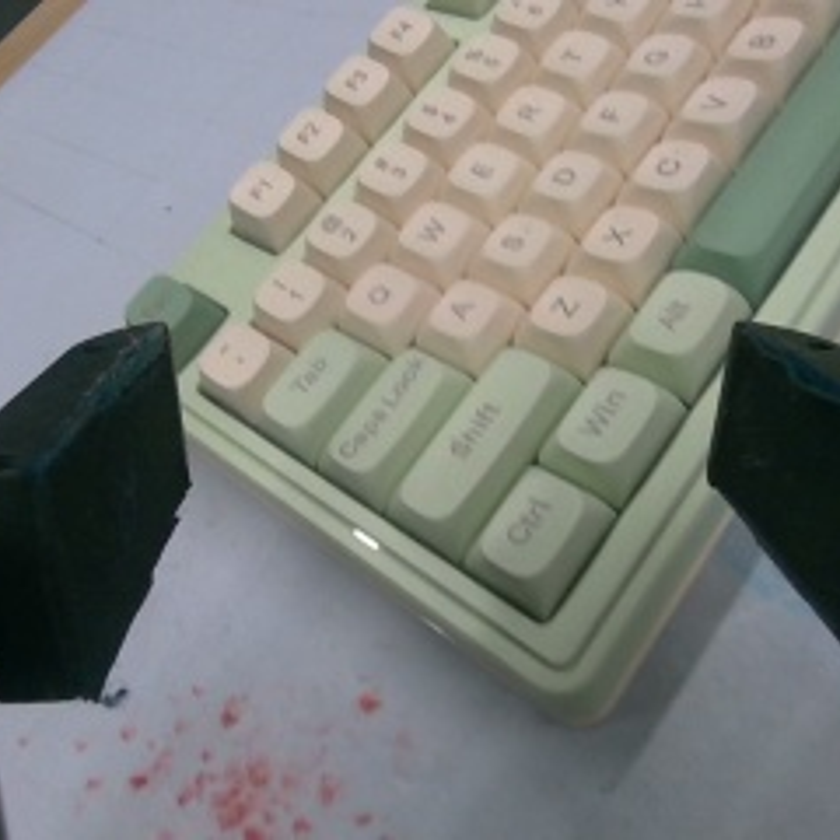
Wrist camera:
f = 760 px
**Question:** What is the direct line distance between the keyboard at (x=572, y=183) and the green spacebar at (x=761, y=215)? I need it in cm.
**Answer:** I get 3.8cm.

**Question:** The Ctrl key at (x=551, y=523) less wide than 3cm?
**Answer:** Yes

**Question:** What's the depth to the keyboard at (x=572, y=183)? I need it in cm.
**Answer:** Approximately 16.0cm.

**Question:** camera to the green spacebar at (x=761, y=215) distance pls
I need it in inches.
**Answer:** Looks like 5.6in.

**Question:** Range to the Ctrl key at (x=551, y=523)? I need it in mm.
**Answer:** The camera is 127mm from the Ctrl key at (x=551, y=523).

